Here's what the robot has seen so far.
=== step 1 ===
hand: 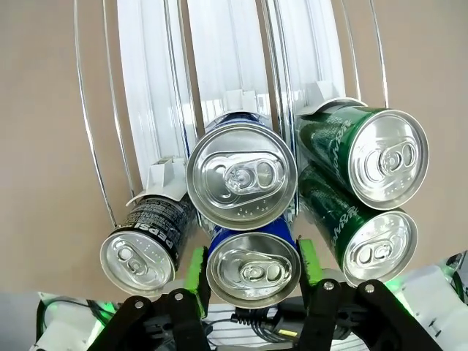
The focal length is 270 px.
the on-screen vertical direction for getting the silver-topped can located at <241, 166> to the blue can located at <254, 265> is down
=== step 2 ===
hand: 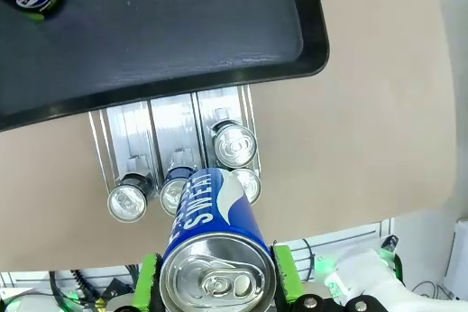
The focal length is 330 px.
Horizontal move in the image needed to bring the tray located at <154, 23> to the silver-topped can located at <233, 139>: right.
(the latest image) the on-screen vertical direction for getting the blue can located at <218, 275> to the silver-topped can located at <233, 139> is up
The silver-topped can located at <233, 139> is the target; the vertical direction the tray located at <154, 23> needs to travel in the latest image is down.
